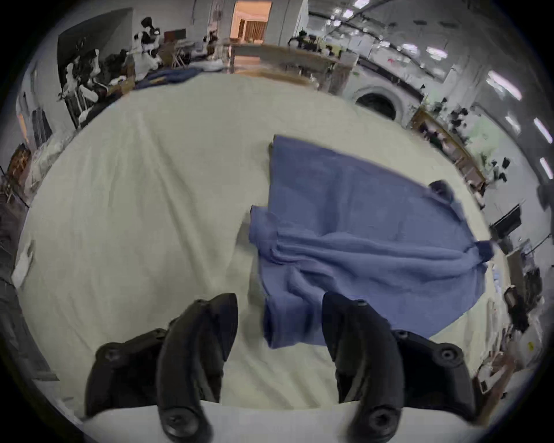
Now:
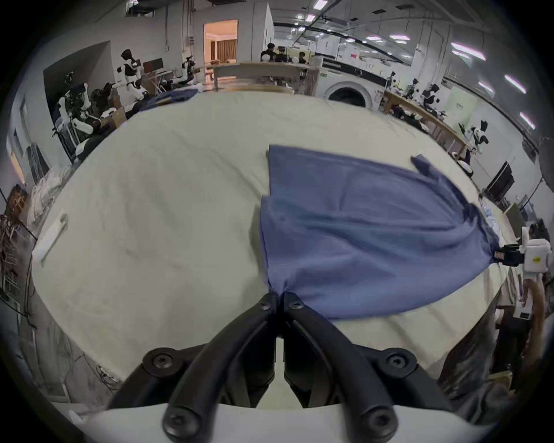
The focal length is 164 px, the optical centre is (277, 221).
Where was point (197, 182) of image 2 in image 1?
[135, 267]
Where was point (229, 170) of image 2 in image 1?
[177, 253]
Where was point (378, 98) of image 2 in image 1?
[410, 113]
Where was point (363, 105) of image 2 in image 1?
[393, 116]
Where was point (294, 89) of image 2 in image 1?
[318, 82]
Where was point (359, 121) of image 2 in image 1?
[393, 147]
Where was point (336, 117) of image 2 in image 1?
[366, 137]
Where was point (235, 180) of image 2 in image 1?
[182, 278]
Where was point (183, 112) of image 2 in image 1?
[166, 103]
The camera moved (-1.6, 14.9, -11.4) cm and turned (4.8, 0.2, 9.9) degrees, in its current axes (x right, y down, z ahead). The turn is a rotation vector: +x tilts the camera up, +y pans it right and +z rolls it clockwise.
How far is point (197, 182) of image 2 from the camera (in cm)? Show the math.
In image 1: (135, 267)
Lens distortion: too large to triangulate
Depth by eye ~ 24.0 cm
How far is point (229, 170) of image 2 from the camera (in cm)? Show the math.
In image 1: (177, 253)
Lens distortion: too large to triangulate
Depth by eye ~ 26.1 cm
